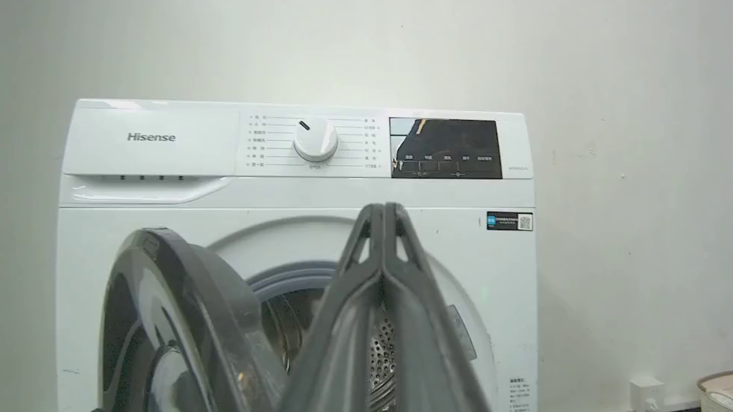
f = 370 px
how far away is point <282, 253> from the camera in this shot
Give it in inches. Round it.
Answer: 19in
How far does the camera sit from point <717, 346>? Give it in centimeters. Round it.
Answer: 107cm
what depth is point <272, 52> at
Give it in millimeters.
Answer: 985mm
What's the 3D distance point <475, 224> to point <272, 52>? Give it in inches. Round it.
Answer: 30in
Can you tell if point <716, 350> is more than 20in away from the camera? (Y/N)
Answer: Y
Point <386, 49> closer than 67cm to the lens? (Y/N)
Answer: N
